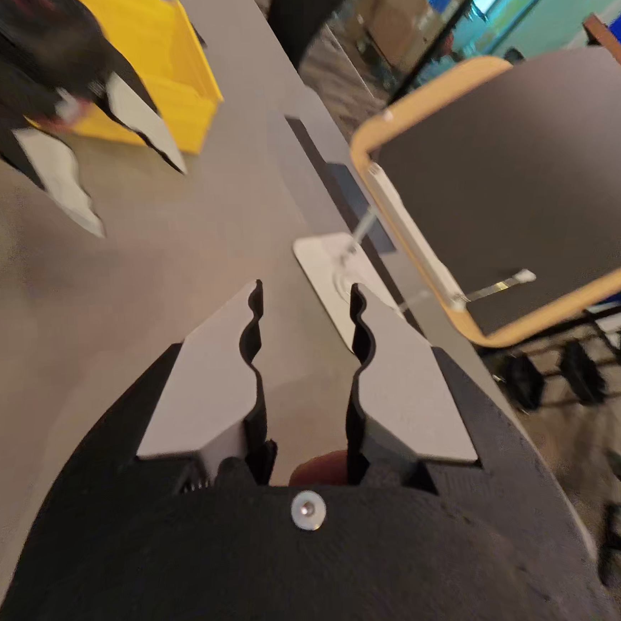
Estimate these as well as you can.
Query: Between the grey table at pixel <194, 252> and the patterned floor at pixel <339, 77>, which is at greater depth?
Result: The patterned floor is more distant.
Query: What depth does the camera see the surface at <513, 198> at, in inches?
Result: It's 14.2 inches away.
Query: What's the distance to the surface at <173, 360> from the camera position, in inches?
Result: 3.4 inches.
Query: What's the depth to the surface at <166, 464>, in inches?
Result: Around 2.3 inches.
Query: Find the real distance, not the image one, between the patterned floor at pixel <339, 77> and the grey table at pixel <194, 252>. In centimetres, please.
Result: Roughly 329.4 centimetres.
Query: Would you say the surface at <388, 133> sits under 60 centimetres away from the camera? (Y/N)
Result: Y
